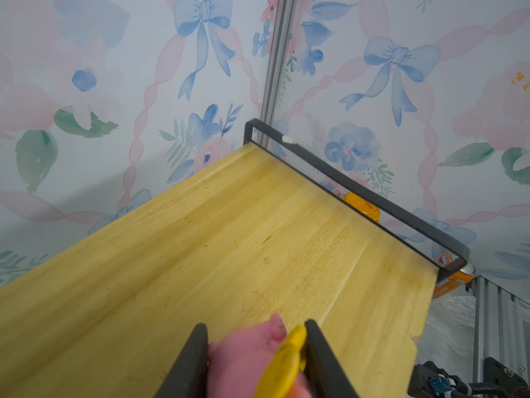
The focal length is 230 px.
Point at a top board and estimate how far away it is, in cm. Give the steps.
Location: (215, 243)
Edges: (28, 272), (436, 272)
Span in pixels = 436 - 28 = 408 px
Real span ≈ 27.6 cm
Distance from the camera = focal length · real span / span in pixels = 230 · 27.6 / 408 = 15.6 cm
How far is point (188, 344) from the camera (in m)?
0.079
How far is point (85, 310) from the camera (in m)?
0.124
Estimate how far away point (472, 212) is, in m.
0.540
